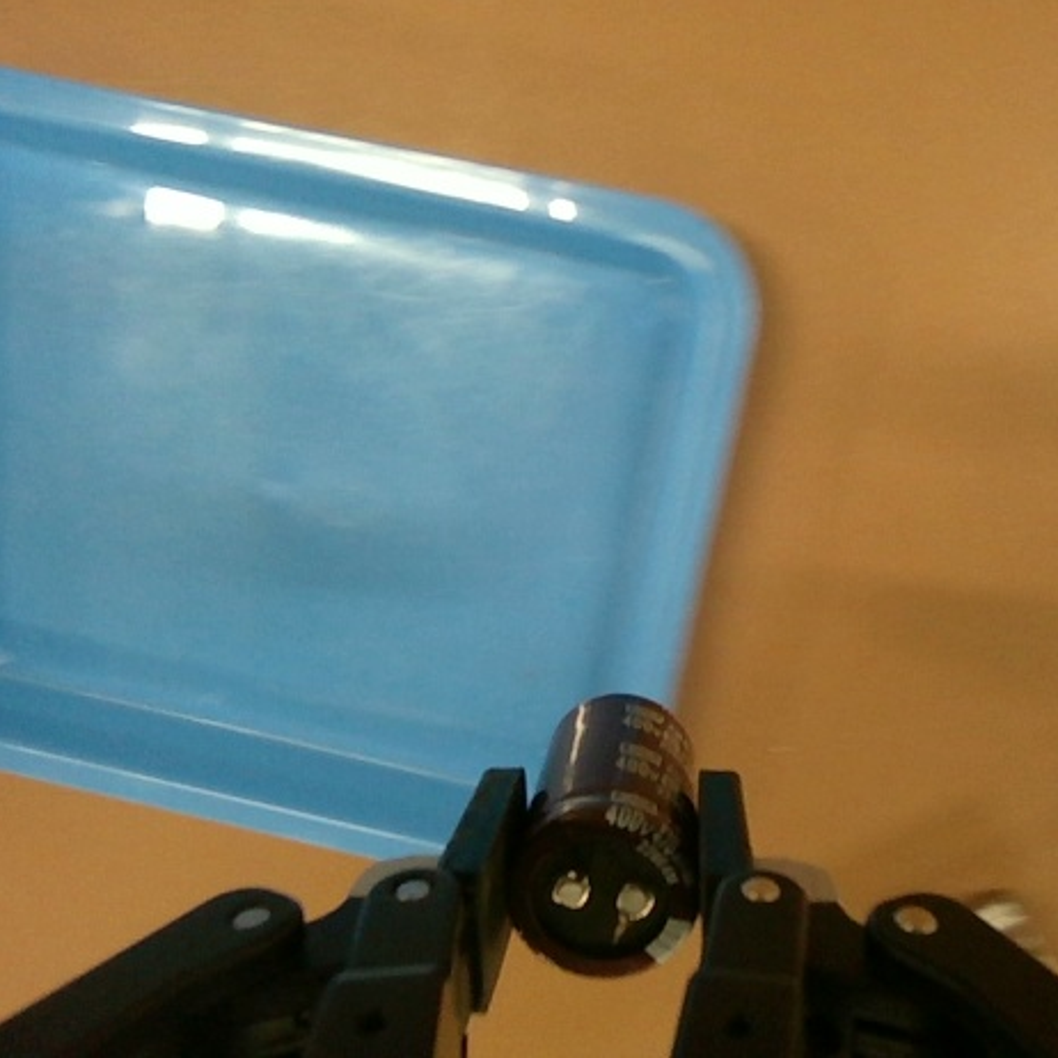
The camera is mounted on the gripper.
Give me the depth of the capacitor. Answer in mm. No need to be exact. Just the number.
132

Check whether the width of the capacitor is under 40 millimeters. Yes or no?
Yes.

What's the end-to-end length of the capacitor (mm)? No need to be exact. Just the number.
48

